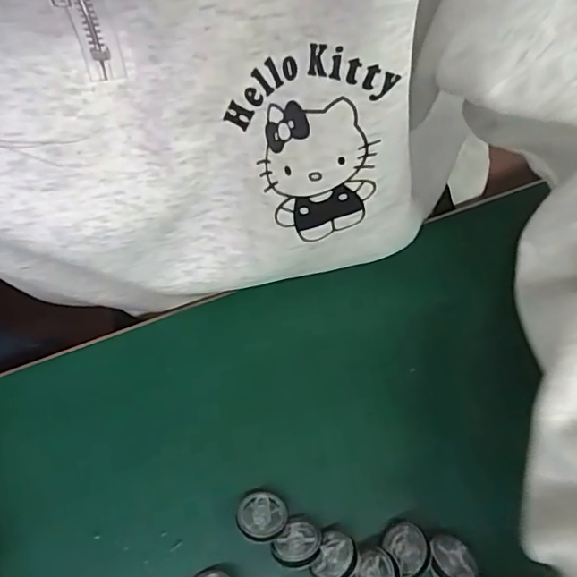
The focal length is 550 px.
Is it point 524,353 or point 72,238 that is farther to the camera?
point 524,353

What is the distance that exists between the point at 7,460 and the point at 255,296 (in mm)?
159

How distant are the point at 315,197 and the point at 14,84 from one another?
0.426ft

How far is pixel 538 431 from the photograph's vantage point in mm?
216

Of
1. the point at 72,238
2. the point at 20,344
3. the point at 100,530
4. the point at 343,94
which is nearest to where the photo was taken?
the point at 343,94

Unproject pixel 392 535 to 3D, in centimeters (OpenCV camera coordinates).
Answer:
(5.1, 12.2, 26.8)

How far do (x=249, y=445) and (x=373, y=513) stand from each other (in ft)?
0.248

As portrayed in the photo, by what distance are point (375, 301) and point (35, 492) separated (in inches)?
8.29

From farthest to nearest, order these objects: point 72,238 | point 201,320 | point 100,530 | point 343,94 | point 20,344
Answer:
point 20,344, point 201,320, point 100,530, point 72,238, point 343,94

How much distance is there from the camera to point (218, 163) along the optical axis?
0.246 metres

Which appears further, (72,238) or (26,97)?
(72,238)

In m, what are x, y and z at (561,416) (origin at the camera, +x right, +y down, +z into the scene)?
(0.103, 0.049, 0.207)

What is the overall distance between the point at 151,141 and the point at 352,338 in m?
0.155

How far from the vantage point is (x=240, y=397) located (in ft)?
1.023

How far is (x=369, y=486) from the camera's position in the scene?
0.290 m

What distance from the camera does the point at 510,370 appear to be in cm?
28.8

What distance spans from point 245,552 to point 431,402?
0.126 m

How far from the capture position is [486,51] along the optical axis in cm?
19.7

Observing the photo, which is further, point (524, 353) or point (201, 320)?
point (201, 320)

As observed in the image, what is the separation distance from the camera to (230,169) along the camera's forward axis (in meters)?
0.247

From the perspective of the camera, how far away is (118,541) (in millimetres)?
276

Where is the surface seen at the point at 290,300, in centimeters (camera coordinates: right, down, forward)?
(0.1, 0.7, 32.7)

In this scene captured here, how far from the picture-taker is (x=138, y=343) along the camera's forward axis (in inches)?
12.49
